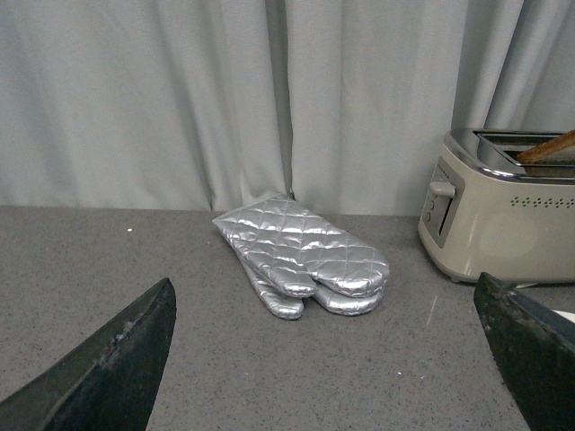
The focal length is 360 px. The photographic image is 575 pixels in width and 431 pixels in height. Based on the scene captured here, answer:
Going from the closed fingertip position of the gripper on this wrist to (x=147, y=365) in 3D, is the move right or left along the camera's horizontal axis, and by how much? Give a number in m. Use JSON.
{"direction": "left", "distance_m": 0.042}

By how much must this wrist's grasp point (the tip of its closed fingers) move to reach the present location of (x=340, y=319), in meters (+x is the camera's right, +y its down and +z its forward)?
(0.059, 0.108, 0.358)

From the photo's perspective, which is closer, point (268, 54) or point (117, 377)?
point (117, 377)

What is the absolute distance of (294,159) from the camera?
607mm

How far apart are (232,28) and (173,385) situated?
1.502ft

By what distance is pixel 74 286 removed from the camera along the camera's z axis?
0.495m

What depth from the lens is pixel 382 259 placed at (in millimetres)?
487

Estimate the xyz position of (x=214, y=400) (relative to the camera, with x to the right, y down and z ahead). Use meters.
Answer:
(-0.074, 0.182, 0.362)

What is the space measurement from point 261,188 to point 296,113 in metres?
0.154

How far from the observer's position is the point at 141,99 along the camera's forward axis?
56.4 cm

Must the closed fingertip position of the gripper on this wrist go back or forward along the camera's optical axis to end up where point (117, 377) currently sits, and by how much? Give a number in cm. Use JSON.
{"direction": "back", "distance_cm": 3.2}

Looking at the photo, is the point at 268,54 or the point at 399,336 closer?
the point at 399,336

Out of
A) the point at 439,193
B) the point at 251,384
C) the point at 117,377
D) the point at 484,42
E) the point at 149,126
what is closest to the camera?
the point at 117,377

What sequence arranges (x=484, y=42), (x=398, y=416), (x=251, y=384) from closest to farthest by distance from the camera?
(x=398, y=416)
(x=251, y=384)
(x=484, y=42)

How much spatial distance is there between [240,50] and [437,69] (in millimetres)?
289

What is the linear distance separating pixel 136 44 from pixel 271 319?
17.16 inches

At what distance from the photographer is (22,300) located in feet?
1.546

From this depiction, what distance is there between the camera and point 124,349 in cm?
7.2

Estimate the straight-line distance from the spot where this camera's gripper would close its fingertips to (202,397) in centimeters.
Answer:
32.3

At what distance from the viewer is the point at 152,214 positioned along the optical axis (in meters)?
0.664

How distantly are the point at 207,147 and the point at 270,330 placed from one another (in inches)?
13.34

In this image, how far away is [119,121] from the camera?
587 mm

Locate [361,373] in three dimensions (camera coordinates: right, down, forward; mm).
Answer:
(82, 168, 391)

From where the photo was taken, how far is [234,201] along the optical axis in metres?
0.682

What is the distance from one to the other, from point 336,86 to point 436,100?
0.155m

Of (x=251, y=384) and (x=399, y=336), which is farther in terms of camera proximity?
(x=399, y=336)

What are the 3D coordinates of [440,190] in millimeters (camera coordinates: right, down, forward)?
(204, -40, 475)
